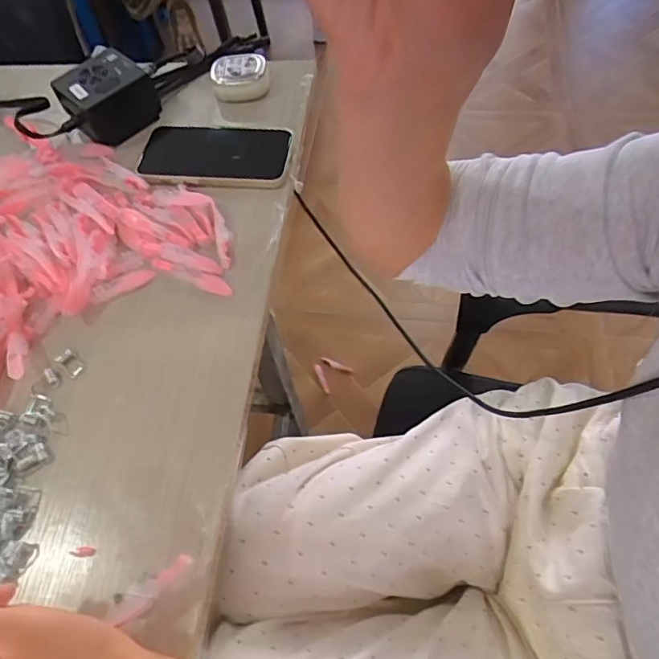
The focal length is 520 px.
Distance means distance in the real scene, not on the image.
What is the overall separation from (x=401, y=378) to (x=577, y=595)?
375 millimetres

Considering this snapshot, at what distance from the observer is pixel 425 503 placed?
1.410ft

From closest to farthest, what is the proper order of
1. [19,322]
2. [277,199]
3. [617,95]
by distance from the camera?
[19,322] < [277,199] < [617,95]

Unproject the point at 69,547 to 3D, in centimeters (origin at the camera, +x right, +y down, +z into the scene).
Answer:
(-16.8, 14.1, 33.7)

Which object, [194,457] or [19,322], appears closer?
[194,457]

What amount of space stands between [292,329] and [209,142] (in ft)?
2.403

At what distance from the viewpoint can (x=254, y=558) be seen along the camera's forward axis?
1.231 feet

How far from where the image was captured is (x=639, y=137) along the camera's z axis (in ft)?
0.894

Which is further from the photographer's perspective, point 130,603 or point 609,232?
point 130,603

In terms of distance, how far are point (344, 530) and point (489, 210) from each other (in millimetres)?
256

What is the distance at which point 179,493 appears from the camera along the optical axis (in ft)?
1.141

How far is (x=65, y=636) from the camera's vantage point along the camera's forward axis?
0.257 m

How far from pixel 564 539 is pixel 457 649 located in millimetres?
122

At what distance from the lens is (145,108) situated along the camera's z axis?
530 millimetres

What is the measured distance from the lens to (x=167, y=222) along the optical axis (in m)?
0.455

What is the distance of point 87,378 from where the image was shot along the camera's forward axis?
1.311 feet

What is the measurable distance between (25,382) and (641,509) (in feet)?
1.371

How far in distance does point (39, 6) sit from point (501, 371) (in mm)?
1630

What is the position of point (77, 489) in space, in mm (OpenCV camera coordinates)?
(-172, 109, 355)

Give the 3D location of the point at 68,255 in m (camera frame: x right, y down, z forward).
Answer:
(-0.218, -0.062, 0.436)

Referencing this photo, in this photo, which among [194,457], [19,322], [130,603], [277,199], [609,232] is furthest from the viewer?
[277,199]

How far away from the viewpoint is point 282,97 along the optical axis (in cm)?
55.1

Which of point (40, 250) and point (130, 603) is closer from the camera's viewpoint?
point (130, 603)
